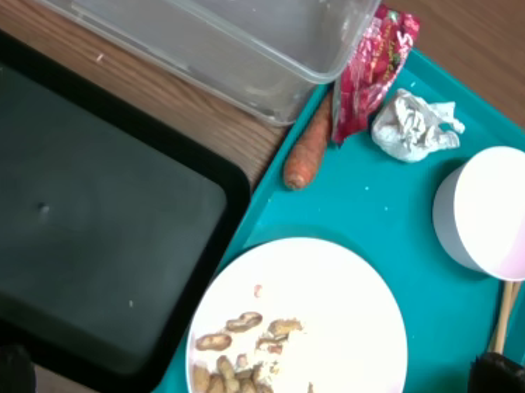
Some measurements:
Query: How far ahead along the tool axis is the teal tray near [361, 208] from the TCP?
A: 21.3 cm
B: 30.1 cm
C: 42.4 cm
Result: B
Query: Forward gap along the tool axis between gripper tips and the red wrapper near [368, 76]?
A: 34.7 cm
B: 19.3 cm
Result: A
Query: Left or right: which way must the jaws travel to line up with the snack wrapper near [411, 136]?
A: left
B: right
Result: B
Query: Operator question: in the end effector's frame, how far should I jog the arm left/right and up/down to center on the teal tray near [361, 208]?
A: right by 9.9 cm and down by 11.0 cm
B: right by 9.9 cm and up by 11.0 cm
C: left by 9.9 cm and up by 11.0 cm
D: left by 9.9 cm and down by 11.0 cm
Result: A
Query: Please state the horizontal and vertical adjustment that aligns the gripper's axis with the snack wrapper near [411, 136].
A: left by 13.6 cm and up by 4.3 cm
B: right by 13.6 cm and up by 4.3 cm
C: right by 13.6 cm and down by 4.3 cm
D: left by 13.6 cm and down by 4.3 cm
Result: C
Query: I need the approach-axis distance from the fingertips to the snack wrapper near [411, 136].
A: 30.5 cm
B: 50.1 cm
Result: A
